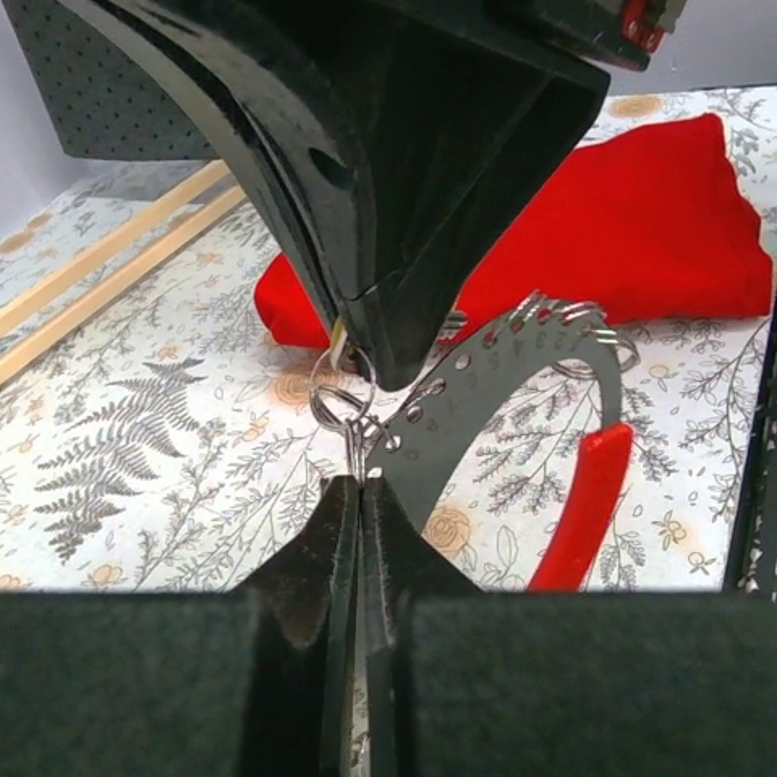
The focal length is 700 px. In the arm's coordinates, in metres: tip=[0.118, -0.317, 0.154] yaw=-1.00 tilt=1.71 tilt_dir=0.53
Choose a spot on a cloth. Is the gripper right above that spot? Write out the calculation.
Cloth: at (632, 238)
Going straight down, the gripper lands at: (365, 483)
Offset right in the picture ≈ 0.115 m
Offset up in the picture ≈ 0.225 m
Picture right, in the arm's axes = (cos(yaw), sin(yaw)) = (cos(-1.00), sin(-1.00)) = (0.540, -0.841)
Picture up, in the arm's axes = (-sin(yaw), cos(yaw)) = (0.841, 0.540)
Move = offset right × picture right + offset up × picture up = 0.115 × (0.540, -0.841) + 0.225 × (0.841, 0.540) = (0.251, 0.025) m
New position = tip + move = (0.118, -0.317) + (0.251, 0.025) = (0.369, -0.292) m
Distance to move = √(0.251² + 0.025²) = 0.252 m
Lined up (within 0.02 m)? 0.252 ≥ 0.02, so no
